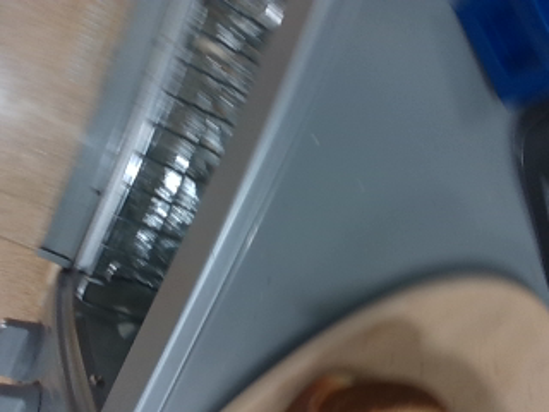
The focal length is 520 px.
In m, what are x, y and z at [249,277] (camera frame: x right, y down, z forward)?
(-0.012, 0.027, 0.195)

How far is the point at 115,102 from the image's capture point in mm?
334

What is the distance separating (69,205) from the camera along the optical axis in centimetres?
34.6

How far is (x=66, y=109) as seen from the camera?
0.390 m

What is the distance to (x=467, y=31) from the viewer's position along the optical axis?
0.195 metres

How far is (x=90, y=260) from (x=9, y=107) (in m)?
0.134

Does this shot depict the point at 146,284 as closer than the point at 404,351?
No

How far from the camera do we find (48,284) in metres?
0.360

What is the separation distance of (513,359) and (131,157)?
0.238m

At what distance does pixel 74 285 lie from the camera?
32.2cm

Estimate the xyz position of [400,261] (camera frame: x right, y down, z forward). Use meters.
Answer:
(0.048, 0.023, 0.212)

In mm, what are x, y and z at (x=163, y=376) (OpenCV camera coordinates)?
(-44, 64, 197)

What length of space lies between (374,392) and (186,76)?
0.746ft

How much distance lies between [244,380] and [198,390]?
0.018m

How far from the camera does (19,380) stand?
1.016 feet

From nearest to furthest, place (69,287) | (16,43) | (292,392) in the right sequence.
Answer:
(292,392) < (69,287) < (16,43)

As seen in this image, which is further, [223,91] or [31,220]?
[31,220]

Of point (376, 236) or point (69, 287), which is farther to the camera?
point (69, 287)

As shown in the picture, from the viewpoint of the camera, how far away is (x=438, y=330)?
204 mm

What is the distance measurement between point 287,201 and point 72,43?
0.872 ft

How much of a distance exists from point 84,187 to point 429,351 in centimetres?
24.2

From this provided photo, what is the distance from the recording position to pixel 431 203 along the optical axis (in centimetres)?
21.0

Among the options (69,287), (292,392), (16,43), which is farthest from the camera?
(16,43)
